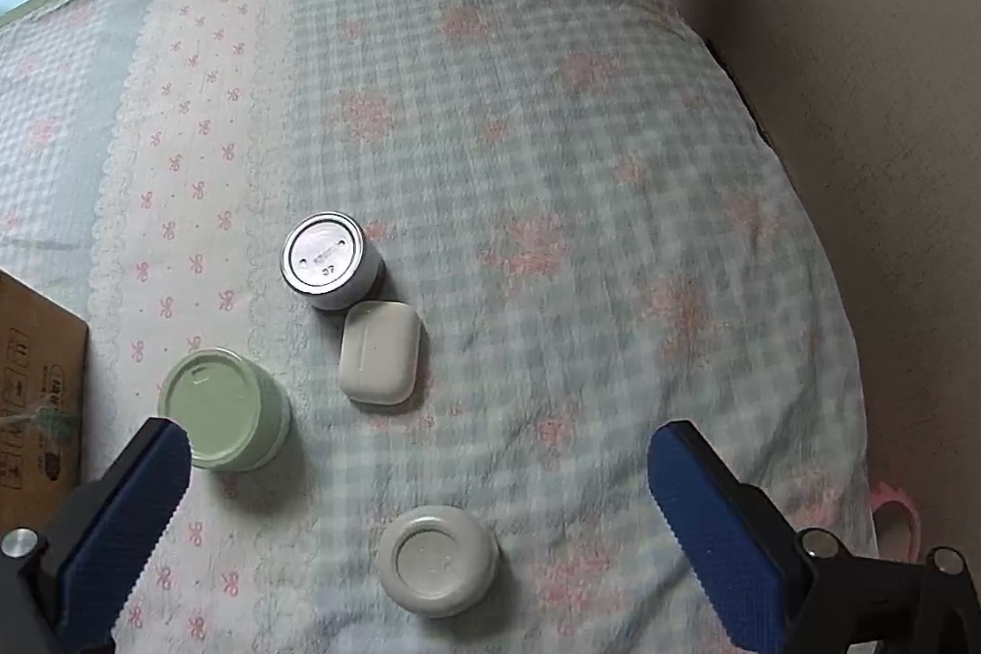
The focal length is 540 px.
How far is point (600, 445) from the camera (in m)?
0.27
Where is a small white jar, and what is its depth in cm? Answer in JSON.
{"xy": [435, 559], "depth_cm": 22.1}
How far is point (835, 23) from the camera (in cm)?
34.8
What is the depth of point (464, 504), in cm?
26.9
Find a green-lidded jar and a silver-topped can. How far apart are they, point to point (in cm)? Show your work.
Green-lidded jar: at (224, 407), depth ≈ 27.6 cm
Silver-topped can: at (330, 259), depth ≈ 30.3 cm
Gap in the image plane ≈ 9.8 cm
Depth gap = 30.3 − 27.6 = 2.7 cm
Total distance = √(gap in the image plane² + depth gap²) = √(9.8² + 2.7²) = 10.2 cm
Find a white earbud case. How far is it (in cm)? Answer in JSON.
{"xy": [380, 365], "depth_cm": 29.5}
